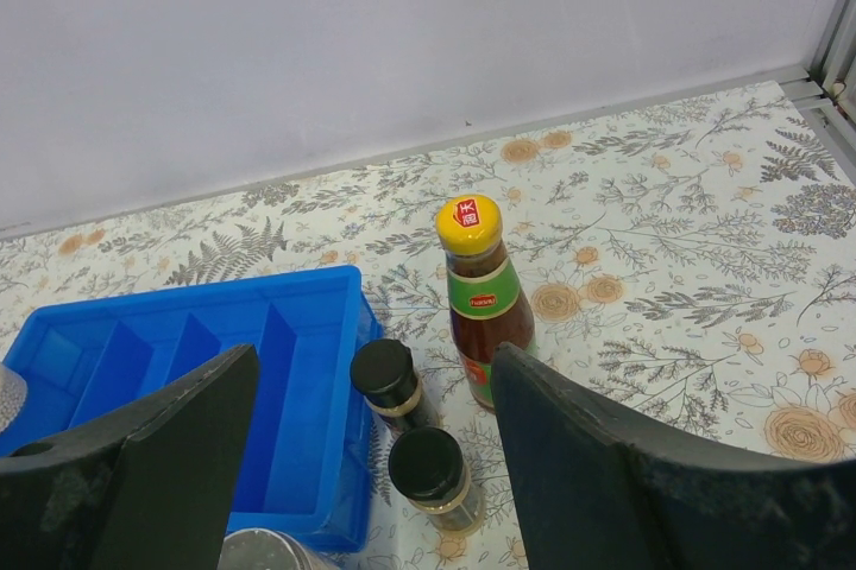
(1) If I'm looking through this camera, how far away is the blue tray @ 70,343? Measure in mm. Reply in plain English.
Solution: Relative to the camera, the blue tray @ 70,343 sits at a depth of 530 mm.
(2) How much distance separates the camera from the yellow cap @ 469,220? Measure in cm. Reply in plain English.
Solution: The yellow cap @ 469,220 appears at a camera distance of 25.7 cm.
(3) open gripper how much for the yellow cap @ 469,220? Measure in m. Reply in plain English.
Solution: To grasp the yellow cap @ 469,220, the gripper must open about 0.032 m.
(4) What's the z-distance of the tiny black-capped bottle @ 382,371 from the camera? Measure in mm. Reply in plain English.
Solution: The tiny black-capped bottle @ 382,371 lies at roughly 319 mm from the camera.
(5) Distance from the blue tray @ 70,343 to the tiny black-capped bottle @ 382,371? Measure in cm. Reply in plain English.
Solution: The distance from the tiny black-capped bottle @ 382,371 to the blue tray @ 70,343 is 38.4 cm.
